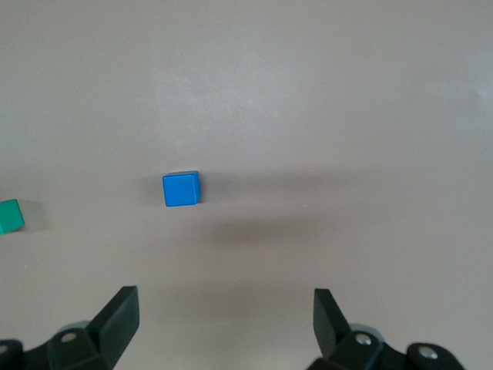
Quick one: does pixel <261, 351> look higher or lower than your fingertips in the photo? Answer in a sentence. In the photo, pixel <261, 351> appears lower than the fingertips.
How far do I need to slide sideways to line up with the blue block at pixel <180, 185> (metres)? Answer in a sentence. The side-to-side move that centers the gripper on the blue block at pixel <180, 185> is 0.093 metres left.
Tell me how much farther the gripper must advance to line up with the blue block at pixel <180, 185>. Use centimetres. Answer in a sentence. The axial distance from the jaws to the blue block at pixel <180, 185> is 31.1 centimetres.
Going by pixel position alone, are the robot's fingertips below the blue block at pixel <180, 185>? Yes.
